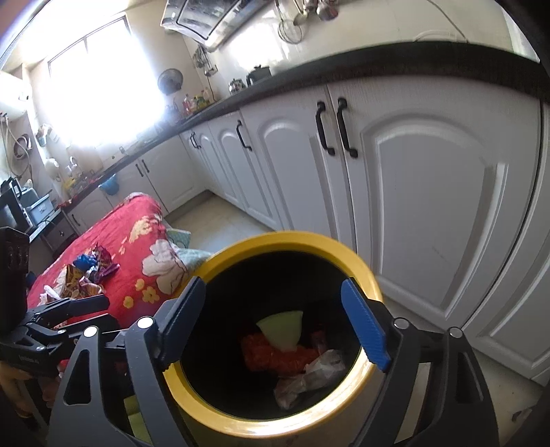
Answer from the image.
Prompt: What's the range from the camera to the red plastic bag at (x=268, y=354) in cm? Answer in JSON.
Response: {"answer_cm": 34}

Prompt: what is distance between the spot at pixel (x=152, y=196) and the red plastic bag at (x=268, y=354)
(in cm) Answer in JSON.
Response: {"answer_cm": 172}

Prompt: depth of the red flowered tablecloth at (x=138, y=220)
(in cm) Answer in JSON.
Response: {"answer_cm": 40}

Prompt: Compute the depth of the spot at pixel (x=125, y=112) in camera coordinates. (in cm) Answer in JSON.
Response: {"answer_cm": 160}

